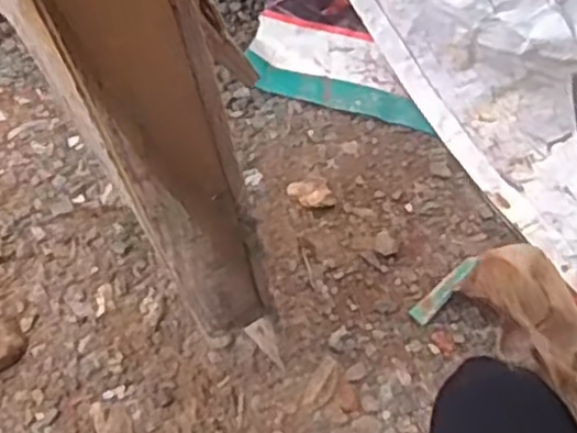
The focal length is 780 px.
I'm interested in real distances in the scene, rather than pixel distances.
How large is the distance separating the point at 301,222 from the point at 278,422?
279 millimetres

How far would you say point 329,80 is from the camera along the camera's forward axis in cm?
124.2

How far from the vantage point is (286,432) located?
0.976 m

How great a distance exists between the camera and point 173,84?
42.6 centimetres

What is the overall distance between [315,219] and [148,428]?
34.7cm

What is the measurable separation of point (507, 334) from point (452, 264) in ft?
0.408

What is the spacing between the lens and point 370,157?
117.0cm

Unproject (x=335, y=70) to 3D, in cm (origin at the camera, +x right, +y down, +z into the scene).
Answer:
(7.9, -23.7, 125.0)

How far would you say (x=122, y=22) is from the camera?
0.369 metres

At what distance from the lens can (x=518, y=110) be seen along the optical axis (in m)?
1.152

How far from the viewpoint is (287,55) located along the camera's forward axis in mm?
1282

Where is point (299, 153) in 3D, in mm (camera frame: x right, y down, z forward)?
(20, -99, 1196)

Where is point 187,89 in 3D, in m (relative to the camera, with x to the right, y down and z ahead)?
(-0.055, -0.072, 0.439)

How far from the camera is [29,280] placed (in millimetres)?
1105

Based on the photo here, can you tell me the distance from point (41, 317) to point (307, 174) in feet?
1.332

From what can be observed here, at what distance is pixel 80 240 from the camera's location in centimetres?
113.3

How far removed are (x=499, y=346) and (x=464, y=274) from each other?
0.100 m
